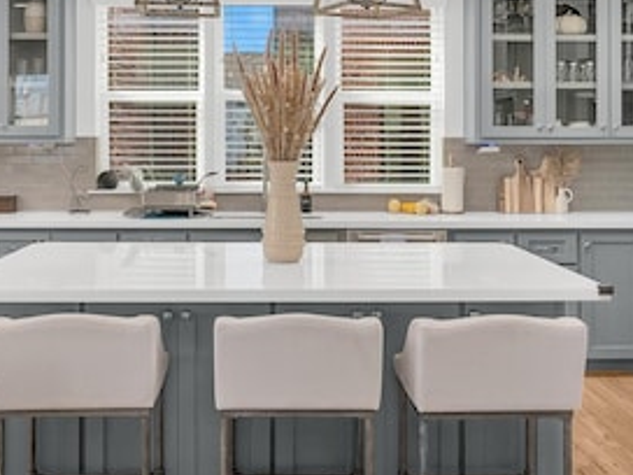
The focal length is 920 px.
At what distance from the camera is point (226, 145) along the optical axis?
6378 mm

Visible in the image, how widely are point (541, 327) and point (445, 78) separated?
3.76 m

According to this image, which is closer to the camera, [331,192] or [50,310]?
[50,310]

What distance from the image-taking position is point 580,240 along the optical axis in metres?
5.79

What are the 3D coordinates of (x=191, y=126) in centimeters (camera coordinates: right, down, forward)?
(-88, -78, 638)

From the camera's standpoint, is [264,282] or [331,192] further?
[331,192]

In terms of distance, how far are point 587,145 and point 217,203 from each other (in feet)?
8.50

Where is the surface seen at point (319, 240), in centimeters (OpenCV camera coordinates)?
(2, 1, 577)

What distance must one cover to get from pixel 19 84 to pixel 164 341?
315 cm

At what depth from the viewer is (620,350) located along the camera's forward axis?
589cm

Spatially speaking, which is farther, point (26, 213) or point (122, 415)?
point (26, 213)

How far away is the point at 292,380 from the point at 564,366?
852mm

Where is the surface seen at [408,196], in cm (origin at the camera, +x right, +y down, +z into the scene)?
(64, -30, 646)

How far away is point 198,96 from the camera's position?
6.34 m

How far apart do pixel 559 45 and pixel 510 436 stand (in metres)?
3.38

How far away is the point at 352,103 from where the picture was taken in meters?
6.42

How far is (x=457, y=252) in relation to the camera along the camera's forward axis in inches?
159

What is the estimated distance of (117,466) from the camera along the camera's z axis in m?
3.48

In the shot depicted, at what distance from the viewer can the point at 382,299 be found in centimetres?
309

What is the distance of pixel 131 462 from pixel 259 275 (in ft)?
2.81

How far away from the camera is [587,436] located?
4702 millimetres
